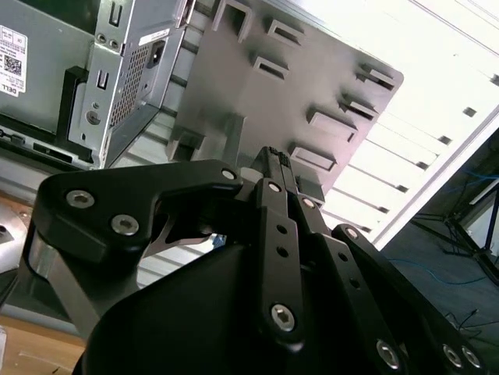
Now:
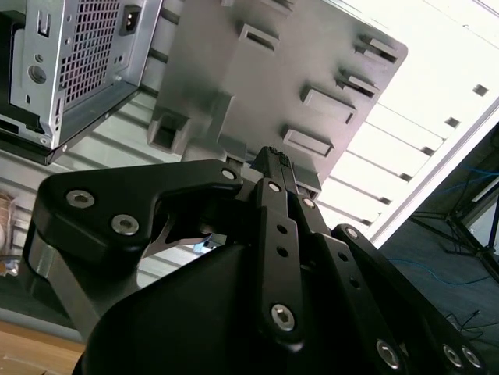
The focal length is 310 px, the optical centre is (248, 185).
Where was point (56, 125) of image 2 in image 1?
[104, 156]
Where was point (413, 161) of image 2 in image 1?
[409, 174]
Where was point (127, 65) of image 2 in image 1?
[150, 90]
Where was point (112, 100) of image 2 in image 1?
[140, 123]
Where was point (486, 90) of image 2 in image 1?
[474, 111]
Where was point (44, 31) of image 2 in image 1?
[102, 85]
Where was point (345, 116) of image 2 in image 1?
[346, 135]
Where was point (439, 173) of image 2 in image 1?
[433, 185]
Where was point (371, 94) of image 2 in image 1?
[370, 117]
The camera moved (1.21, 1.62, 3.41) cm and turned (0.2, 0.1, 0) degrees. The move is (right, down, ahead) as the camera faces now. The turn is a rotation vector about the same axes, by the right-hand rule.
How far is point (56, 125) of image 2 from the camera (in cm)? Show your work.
Match in image 1: (104, 156)
Lens distortion: small
With the camera's turn undone = (104, 156) rotated by (-0.2, -0.1, 0) degrees = (103, 157)
Parallax in x = 103 - 56 = 47 px
Pixels from centre = 103 - 248 = -145 px
Depth = (focal length · move right - pixels from centre · move ahead) / parallax = (310 · 1.21 - (-145) · 3.41) / 47 = (375.1 - (-494.45)) / 47 = 869.55 / 47 = 18.5 cm
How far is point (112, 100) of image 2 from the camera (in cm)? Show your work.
Match in image 1: (140, 123)
Lens distortion: small
With the camera's turn undone = (140, 123) rotated by (-0.2, -0.1, 0) degrees = (139, 124)
Parallax in x = 139 - 112 = 27 px
Pixels from centre = 139 - 248 = -109 px
Depth = (focal length · move right - pixels from centre · move ahead) / parallax = (310 · 1.21 - (-109) · 3.41) / 27 = (375.1 - (-371.69)) / 27 = 746.79 / 27 = 27.7 cm
